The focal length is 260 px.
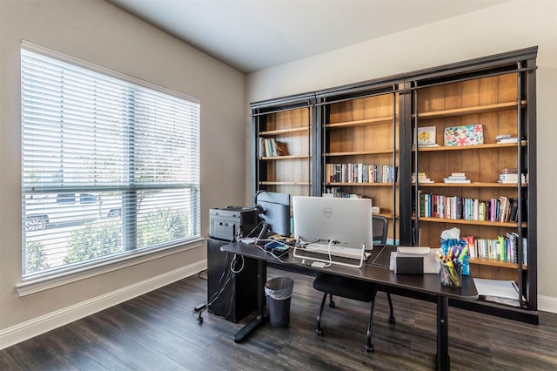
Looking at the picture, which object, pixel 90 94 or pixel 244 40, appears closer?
pixel 90 94

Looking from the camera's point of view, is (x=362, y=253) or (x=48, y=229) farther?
(x=48, y=229)

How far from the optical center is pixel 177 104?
3268 mm

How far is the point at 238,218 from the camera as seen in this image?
7.55 ft

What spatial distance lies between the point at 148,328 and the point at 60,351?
561 millimetres

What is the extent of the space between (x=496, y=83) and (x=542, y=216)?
4.26 feet

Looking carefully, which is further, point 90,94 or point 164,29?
point 164,29

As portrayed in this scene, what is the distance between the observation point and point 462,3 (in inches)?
99.0

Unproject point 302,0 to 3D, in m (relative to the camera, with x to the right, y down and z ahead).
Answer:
(0.22, -1.74, 2.49)

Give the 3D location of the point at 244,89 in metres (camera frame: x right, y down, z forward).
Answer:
(-0.54, -1.54, 4.25)

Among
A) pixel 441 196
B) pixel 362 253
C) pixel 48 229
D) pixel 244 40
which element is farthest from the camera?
pixel 244 40

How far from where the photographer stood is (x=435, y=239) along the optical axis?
2.87m

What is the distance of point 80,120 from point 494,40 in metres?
3.95

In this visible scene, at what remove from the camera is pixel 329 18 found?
277 cm

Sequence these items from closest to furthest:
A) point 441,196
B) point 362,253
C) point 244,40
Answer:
point 362,253, point 441,196, point 244,40

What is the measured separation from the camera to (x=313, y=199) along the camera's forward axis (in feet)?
5.78

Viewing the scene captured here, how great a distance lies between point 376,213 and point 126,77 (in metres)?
3.04

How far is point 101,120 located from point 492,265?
3890 mm

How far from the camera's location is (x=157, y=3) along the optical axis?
2523 mm

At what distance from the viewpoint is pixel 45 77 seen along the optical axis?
2154 mm

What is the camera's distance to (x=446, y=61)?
2791 mm

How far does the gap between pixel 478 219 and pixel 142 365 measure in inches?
119

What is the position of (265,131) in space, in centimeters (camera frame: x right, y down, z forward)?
(-20, -82, 400)
